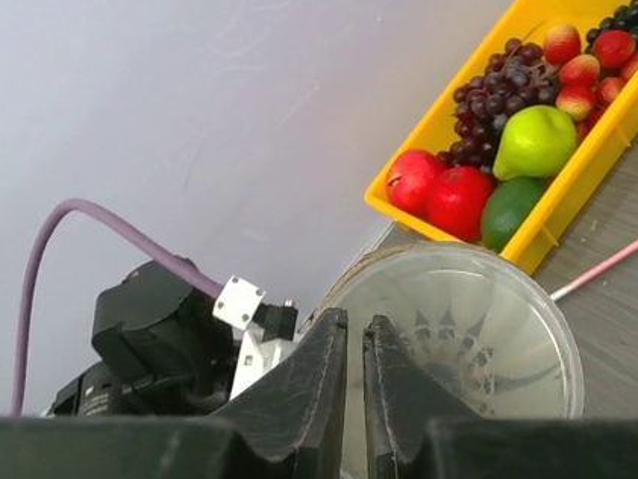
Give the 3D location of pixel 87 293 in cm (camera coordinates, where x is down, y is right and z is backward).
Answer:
(6.2, -26.5, -69.8)

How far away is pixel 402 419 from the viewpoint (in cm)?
8.2

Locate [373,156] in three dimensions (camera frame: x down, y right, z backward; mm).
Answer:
(-111, 74, -800)

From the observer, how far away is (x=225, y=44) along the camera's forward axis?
2.195 feet

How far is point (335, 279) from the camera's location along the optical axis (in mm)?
843

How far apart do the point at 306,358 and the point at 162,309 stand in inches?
9.16

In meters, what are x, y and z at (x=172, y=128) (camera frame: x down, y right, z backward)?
(-0.123, -0.162, -0.675)

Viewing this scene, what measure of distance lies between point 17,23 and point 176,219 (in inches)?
9.89

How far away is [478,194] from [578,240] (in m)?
0.109

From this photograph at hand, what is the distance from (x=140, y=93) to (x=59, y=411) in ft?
1.209

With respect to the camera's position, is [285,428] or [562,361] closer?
[285,428]

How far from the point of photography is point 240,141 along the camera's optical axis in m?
0.715

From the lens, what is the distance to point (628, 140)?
560 millimetres

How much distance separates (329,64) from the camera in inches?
28.67

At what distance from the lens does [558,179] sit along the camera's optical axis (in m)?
0.532

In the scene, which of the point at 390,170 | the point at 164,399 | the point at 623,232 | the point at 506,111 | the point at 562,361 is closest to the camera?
the point at 562,361

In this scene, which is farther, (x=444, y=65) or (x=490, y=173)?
(x=444, y=65)

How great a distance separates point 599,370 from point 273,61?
48.0 centimetres

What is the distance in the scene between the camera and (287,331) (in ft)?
0.913

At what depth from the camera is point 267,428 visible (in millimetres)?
79

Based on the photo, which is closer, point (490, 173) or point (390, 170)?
point (490, 173)

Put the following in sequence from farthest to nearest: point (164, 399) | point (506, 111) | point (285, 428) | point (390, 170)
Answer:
point (390, 170) > point (506, 111) > point (164, 399) > point (285, 428)

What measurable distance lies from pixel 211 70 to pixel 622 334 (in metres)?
0.498
